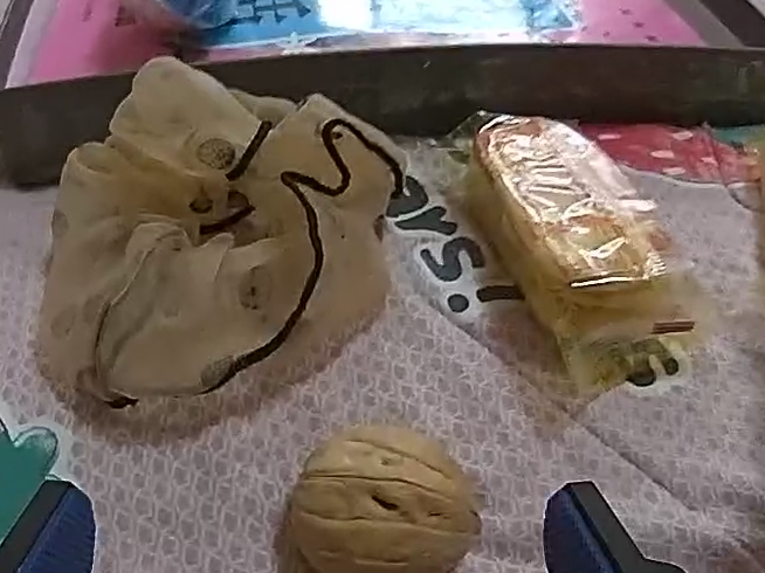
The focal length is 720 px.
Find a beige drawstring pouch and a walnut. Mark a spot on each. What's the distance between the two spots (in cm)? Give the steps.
Beige drawstring pouch: pixel (209, 260), depth ≈ 15.5 cm
Walnut: pixel (381, 525), depth ≈ 12.3 cm
Offset in the image plane ≈ 6.0 cm
Depth offset = 15.5 − 12.3 = 3.2 cm
Straight-line distance = √(offset in the image plane² + depth offset²) = √(6.0² + 3.2²) = 6.8 cm
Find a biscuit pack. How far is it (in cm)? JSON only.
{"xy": [572, 230], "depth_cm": 16.5}
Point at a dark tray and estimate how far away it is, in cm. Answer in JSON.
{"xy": [397, 90], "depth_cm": 22.4}
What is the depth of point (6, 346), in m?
0.17
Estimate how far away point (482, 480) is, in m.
0.15
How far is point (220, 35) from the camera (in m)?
0.27
